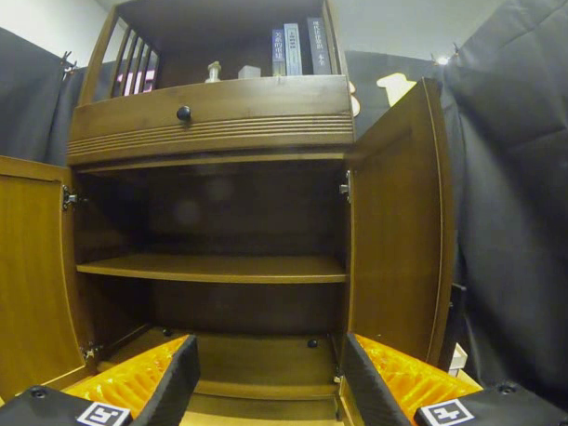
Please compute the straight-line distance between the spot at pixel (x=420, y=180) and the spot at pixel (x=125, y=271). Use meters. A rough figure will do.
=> That's roughly 0.52 m.
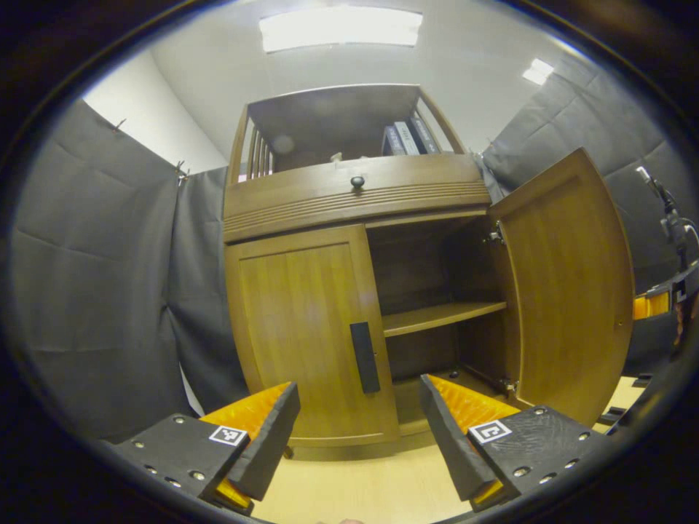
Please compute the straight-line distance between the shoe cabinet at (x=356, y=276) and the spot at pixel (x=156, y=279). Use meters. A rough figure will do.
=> That's roughly 0.99 m.
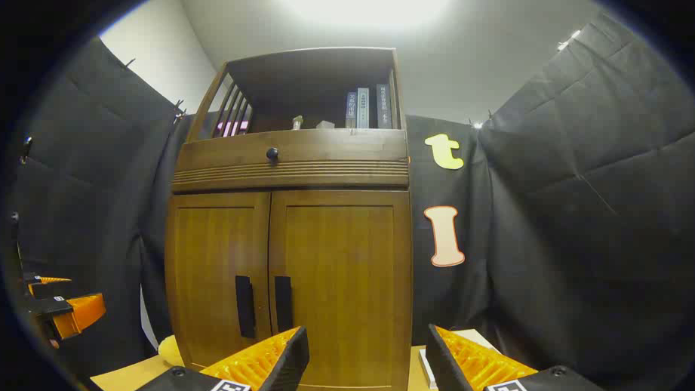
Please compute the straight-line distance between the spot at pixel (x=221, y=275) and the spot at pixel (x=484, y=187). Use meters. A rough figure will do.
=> That's roughly 1.18 m.
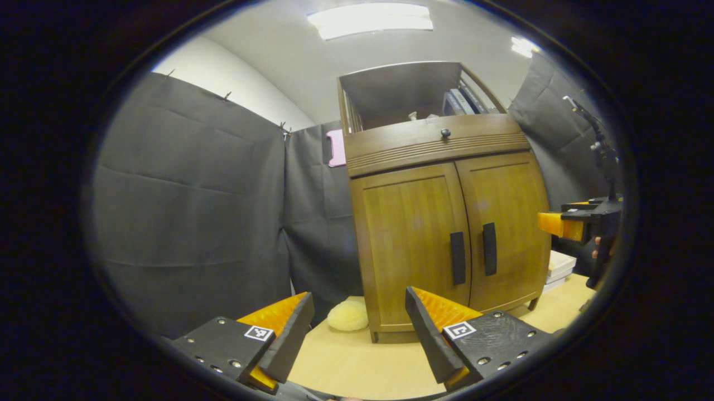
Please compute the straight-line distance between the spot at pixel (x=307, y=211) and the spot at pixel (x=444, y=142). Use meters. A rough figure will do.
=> That's roughly 0.93 m.
